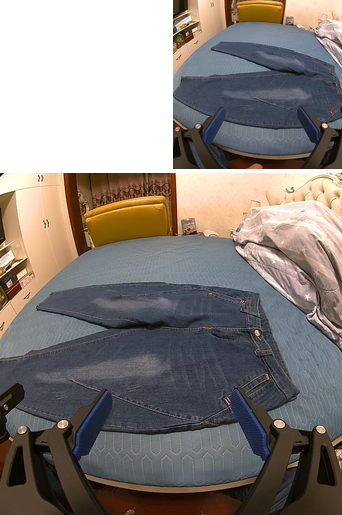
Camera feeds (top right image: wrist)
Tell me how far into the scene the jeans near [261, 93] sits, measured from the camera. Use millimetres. approx. 342 mm
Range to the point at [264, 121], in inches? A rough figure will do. approx. 11 in
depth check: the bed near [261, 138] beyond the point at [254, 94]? no
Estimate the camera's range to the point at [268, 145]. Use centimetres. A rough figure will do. approx. 22 cm
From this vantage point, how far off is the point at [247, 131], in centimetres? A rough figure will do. approx. 25 cm
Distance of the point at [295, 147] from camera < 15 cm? no
